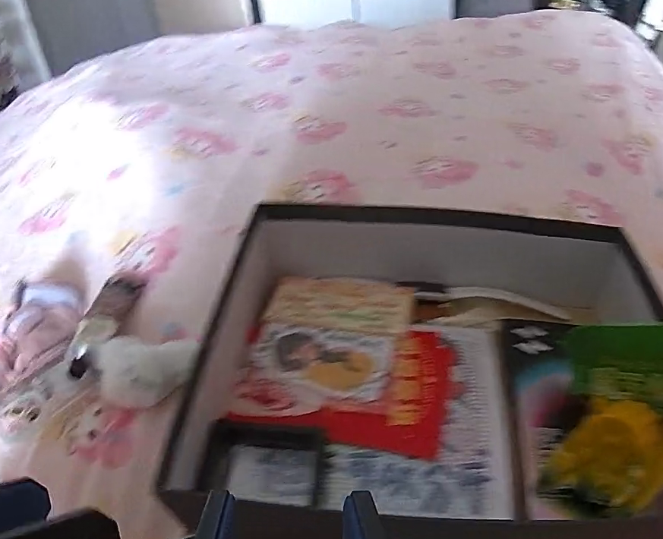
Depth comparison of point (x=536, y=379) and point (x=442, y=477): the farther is point (x=536, y=379).
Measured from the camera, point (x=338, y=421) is 27.2 cm away.
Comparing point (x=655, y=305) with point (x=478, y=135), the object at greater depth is point (x=478, y=135).
